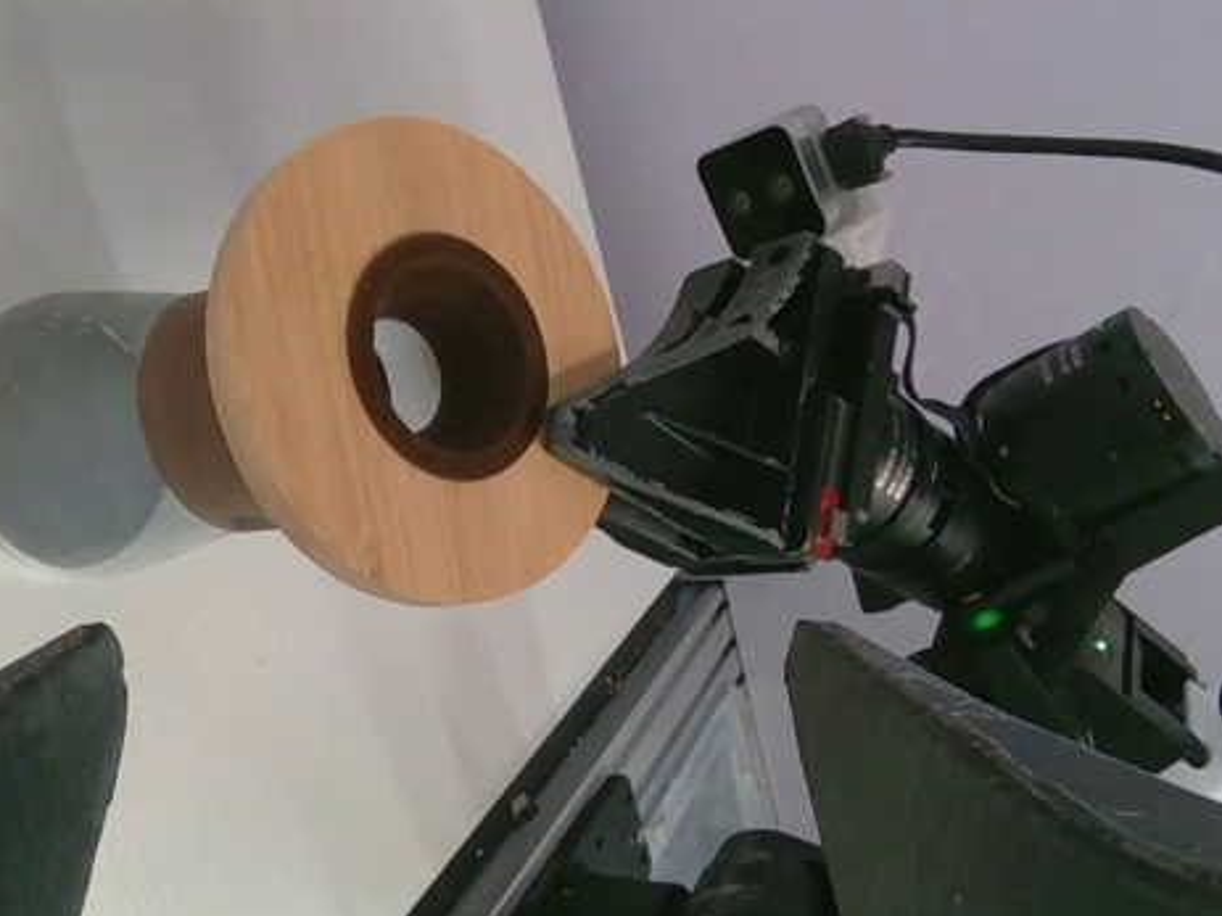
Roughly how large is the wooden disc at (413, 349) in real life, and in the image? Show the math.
True size ≈ 11.9 cm
Edge pixels: (413, 120), (413, 603)
Apparent size = 603 − 120 = 483 px
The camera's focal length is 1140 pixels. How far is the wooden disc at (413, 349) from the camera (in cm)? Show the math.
Distance = focal length × true size / apparent size = 1140 × 11.9 / 483 = 28.1 cm
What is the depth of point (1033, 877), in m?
0.086
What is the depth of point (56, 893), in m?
0.123
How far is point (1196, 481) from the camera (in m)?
0.341
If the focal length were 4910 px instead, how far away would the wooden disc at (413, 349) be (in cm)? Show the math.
Distance = focal length × true size / apparent size = 4910 × 11.9 / 483 = 121.0 cm
